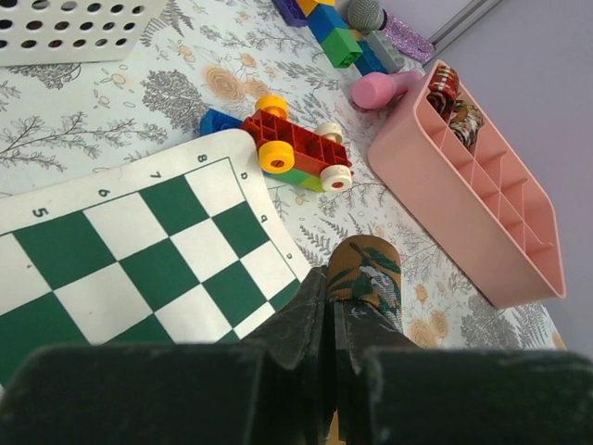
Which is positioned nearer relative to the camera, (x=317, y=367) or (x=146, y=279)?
(x=317, y=367)

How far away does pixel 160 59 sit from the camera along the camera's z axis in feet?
1.122

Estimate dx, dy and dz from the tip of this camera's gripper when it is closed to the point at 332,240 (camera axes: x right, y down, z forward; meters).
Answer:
(0.021, -0.003, 0.224)

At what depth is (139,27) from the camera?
28.7cm

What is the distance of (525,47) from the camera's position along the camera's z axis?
64.9cm

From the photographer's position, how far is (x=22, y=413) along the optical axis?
0.033 metres

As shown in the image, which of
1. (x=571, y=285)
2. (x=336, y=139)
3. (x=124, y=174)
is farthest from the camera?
(x=571, y=285)

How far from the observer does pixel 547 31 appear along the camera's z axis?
0.623 m

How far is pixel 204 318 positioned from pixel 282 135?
16.1 centimetres

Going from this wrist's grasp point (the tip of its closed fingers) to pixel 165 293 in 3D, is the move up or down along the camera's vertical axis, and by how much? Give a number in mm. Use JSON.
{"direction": "down", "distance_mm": 24}

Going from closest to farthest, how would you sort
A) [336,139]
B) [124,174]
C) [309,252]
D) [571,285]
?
1. [124,174]
2. [309,252]
3. [336,139]
4. [571,285]

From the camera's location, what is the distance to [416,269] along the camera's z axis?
43.8cm

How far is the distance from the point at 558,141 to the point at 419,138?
37.7 cm

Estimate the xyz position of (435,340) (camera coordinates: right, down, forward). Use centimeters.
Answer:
(14.5, 12.3, 40.2)

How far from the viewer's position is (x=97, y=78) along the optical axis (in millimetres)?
296

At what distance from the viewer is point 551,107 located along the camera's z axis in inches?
24.68

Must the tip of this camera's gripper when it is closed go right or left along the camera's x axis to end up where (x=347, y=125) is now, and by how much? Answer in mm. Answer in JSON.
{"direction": "right", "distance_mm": 51}

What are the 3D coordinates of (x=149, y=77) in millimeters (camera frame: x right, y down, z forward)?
(-114, -114, 325)

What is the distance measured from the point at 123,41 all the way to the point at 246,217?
0.151m

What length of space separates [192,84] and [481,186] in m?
0.388

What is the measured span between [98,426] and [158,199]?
10.34 inches

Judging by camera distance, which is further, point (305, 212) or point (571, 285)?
point (571, 285)

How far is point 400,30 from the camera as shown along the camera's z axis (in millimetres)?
655

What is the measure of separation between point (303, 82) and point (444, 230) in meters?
0.242

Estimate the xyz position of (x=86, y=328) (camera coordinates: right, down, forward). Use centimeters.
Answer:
(-11.0, 5.6, 22.0)

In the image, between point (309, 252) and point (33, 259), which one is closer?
point (33, 259)

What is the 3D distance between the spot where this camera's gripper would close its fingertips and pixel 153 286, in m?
0.144
